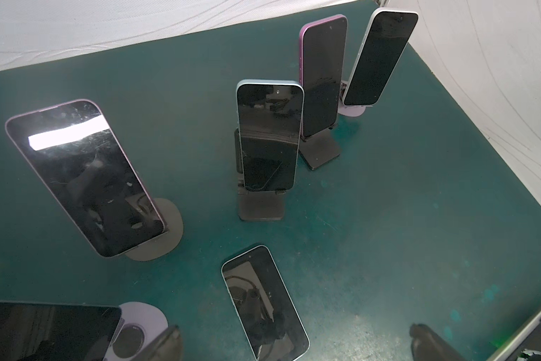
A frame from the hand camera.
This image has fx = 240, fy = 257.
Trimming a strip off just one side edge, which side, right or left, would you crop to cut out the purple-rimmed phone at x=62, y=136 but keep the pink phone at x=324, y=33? Left.
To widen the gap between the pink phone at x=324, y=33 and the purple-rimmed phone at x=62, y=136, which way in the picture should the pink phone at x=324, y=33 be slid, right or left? Right.
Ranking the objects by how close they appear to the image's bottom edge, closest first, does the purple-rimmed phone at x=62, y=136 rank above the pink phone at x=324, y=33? Yes.
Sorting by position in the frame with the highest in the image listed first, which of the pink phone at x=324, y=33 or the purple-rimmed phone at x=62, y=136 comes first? The pink phone.
